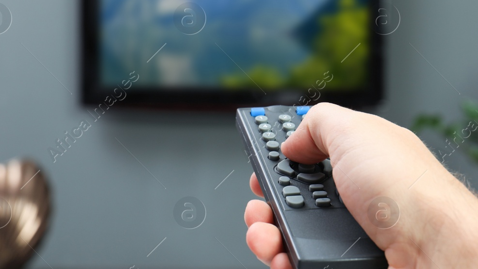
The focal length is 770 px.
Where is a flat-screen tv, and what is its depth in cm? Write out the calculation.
Position in the image: (235, 11)
Edges: (83, 13), (384, 9)
Apparent span = √((384 − 83)² + (13 − 9)²) = 301 px
Real span ≈ 79.5 cm
Depth = focal length × real span / apparent span = 770 × 79.5 / 301 = 203.4 cm
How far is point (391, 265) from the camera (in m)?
1.06
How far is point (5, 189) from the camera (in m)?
1.81
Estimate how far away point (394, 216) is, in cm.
105.0
